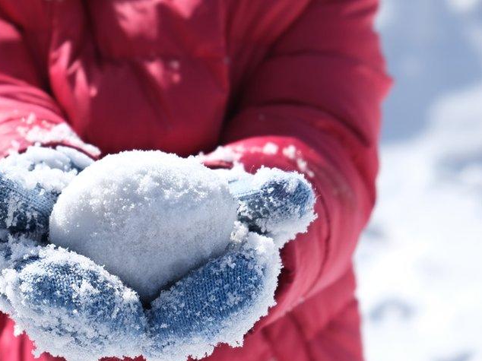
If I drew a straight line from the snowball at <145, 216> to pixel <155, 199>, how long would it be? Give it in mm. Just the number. 11
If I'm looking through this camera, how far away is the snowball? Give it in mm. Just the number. 559
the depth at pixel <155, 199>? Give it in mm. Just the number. 560
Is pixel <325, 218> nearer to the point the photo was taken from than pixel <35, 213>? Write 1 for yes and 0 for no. 0
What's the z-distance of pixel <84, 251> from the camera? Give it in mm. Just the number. 567
